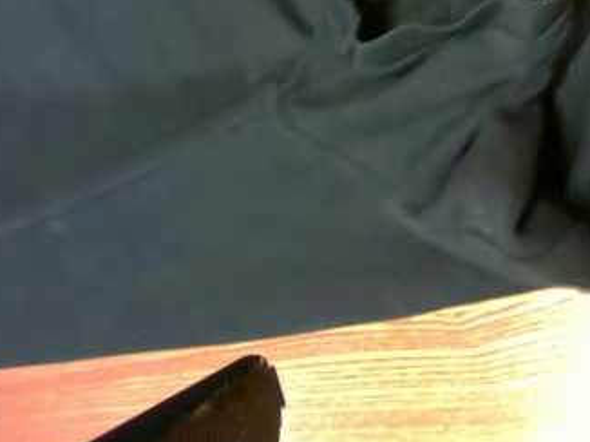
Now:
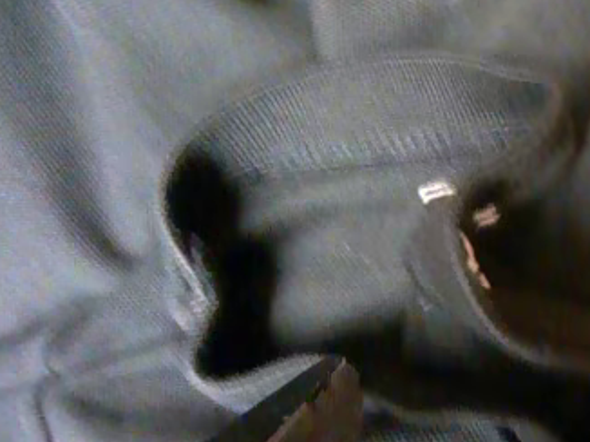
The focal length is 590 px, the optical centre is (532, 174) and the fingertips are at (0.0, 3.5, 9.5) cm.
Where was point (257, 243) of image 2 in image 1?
[378, 4]
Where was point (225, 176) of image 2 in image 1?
out of view
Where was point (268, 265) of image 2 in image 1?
[384, 16]
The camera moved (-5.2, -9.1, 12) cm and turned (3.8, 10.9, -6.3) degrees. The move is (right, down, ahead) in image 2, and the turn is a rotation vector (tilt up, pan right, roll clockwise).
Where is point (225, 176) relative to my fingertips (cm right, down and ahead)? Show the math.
Match in image 1: out of view, so can't triangulate
Estimated depth ~ 13.3 cm
Right of the camera = (x - centre x) * depth / focal length = (225 - 532) * 13.3 / 590 = -6.9 cm
Down from the camera = (y - centre y) * depth / focal length = (176 - 174) * 13.3 / 590 = 0.0 cm
From the fingertips = (right, down, depth) - fingertips = (-6.9, 0.0, 13.3) - (0.0, 3.5, 9.5) = (-6.9, -3.5, 3.8) cm
Is that point where the fingertips would close? no
